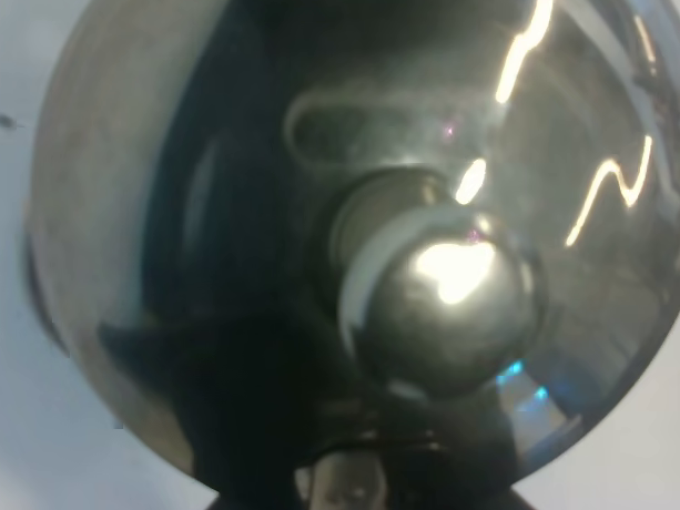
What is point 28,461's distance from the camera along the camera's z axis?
0.273m

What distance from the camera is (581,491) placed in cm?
26.7

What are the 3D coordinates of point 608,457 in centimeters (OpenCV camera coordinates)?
(10.5, 7.9, 26.5)

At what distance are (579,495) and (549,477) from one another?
0.015 m

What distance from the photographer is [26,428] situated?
0.271 meters

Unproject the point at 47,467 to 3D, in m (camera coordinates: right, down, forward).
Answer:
(-0.118, 0.085, 0.273)

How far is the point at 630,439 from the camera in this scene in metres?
0.263

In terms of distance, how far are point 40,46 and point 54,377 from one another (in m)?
0.126

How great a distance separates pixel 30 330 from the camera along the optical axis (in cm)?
26.4

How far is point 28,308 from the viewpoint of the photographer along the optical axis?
0.263m

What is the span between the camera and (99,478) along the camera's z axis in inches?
10.76

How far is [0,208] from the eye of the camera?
0.260 meters

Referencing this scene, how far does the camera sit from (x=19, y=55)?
0.252m

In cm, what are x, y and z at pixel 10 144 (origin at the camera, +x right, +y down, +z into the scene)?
(-12.3, -4.1, 25.5)
